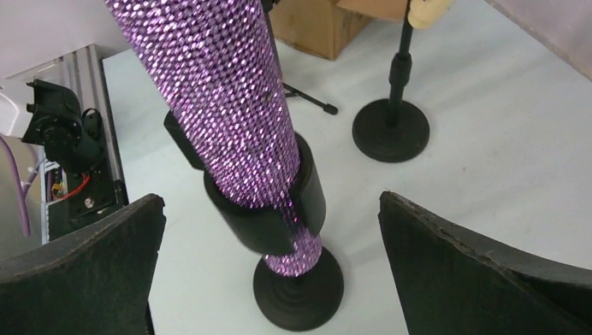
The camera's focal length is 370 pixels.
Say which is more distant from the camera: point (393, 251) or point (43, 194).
point (43, 194)
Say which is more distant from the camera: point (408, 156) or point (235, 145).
point (408, 156)
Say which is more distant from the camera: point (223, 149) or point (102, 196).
point (102, 196)
